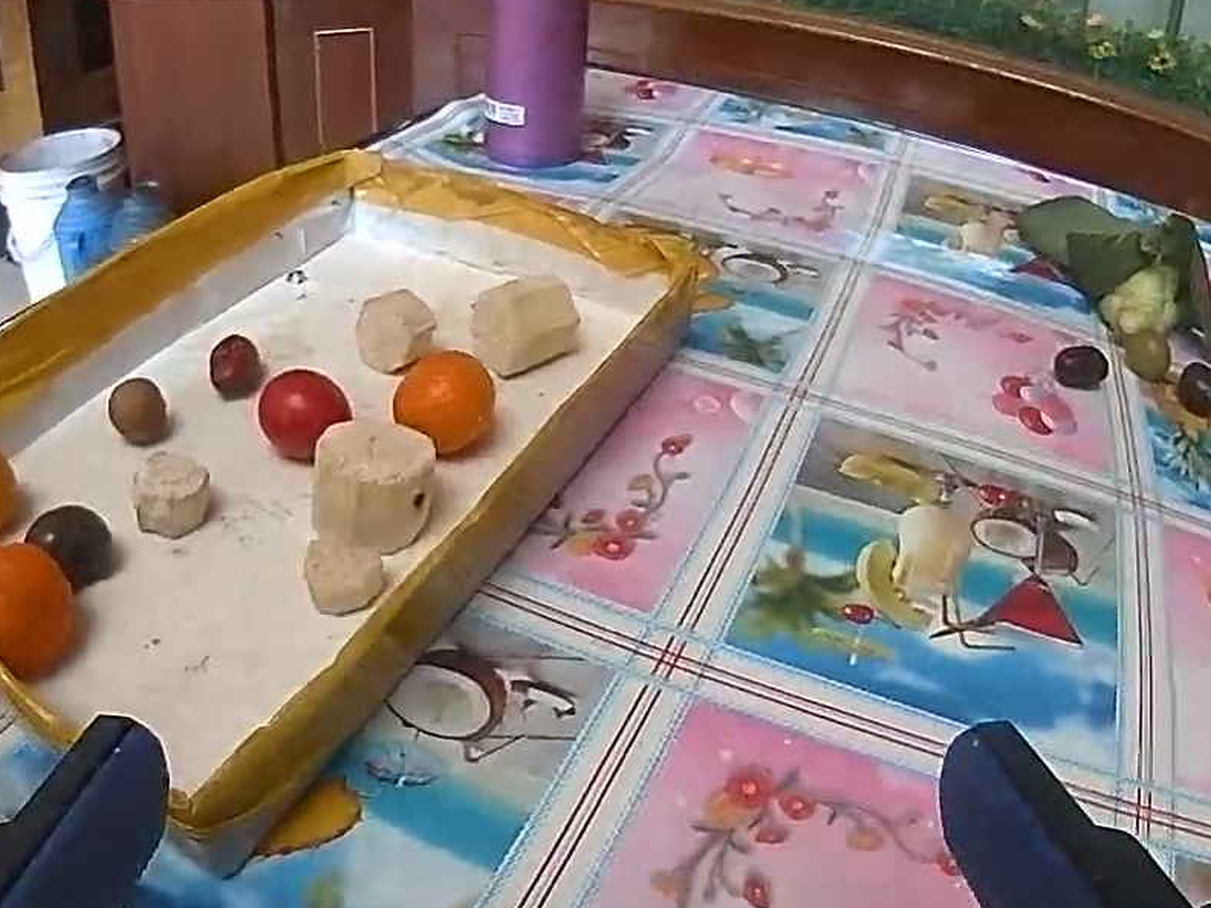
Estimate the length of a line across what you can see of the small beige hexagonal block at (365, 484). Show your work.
Real size ≈ 3.6 cm
Edges: (313, 479), (433, 492)
Size in the image = sqrt((433 - 313)^2 + (492 - 479)^2) = 121 px
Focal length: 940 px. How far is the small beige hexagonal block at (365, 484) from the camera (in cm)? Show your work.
Depth = focal length * real size / size in the image = 940 * 3.6 / 121 = 28.0 cm
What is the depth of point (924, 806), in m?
0.214
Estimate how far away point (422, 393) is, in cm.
30.5
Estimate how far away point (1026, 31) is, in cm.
111.4
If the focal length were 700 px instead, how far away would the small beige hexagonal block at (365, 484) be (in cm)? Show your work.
Depth = focal length * real size / size in the image = 700 * 3.6 / 121 = 20.8 cm
